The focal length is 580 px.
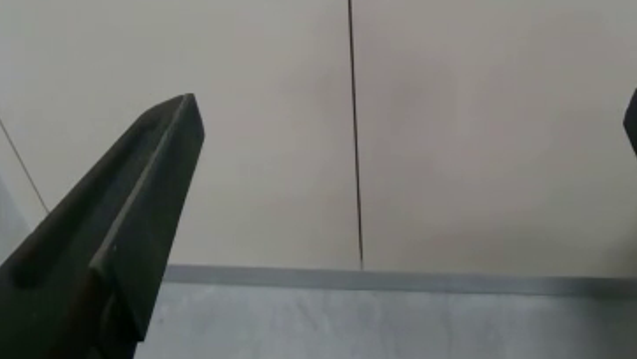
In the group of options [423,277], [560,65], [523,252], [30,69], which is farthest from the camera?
[423,277]

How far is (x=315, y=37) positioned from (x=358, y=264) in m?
0.341

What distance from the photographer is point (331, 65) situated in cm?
56.8

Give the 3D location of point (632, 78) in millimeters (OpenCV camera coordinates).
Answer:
(309, -99, 532)

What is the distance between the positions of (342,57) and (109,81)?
247 mm

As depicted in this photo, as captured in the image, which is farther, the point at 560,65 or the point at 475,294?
the point at 475,294

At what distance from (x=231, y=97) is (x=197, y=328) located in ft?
1.316

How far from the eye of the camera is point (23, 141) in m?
0.688

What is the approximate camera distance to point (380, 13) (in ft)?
1.713

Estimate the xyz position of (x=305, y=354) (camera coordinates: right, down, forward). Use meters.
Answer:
(-0.016, 0.242, 0.823)

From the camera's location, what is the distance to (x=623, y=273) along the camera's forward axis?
0.731 meters

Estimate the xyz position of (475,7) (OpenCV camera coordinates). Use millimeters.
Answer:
(145, -157, 506)

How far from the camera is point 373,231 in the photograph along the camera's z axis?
2.383ft

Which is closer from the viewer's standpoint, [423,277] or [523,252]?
[523,252]

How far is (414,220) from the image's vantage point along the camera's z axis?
70.6 cm

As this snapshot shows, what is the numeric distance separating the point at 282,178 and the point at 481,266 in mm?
290

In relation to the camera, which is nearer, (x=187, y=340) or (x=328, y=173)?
(x=328, y=173)

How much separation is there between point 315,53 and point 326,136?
104 mm

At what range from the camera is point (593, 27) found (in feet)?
1.648

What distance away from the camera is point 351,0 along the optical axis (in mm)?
518

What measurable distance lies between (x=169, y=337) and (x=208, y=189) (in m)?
0.276

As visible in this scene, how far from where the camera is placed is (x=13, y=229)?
2.465 feet

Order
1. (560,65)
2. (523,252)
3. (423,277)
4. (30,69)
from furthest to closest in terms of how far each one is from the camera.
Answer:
1. (423,277)
2. (523,252)
3. (30,69)
4. (560,65)
